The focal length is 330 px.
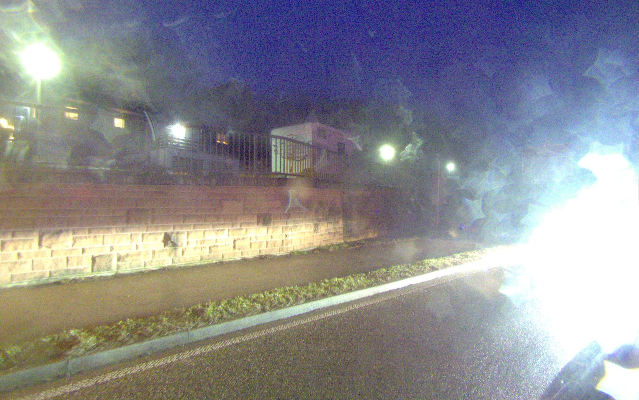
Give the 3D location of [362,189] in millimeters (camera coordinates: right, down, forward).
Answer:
(1728, -222, 12160)

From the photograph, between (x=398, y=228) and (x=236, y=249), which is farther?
(x=398, y=228)

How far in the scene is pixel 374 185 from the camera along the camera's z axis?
43.3 feet

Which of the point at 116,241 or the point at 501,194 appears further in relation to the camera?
the point at 501,194

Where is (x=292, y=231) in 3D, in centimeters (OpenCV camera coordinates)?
(-57, 83, 810)

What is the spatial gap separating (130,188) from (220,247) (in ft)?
6.63

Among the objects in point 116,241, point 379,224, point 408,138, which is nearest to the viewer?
point 116,241

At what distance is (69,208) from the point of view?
5.32 meters

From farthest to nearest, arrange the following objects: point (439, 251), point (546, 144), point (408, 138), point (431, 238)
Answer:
point (408, 138)
point (546, 144)
point (431, 238)
point (439, 251)

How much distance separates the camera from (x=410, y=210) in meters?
17.4

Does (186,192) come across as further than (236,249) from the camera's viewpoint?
No

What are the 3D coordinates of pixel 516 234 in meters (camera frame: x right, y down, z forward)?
(7.67, 1.42, 12.62)

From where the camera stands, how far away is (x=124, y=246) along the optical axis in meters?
5.80

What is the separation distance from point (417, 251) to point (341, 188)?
3.20 metres

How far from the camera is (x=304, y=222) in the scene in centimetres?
863

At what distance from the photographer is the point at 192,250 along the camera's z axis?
654 centimetres

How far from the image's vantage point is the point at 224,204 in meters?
6.99

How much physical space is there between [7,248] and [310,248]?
5971 mm

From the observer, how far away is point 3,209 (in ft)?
15.9

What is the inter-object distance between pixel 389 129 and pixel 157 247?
6581cm

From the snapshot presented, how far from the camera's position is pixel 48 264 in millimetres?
5141

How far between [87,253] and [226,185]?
2.71 metres

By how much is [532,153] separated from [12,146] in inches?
1239
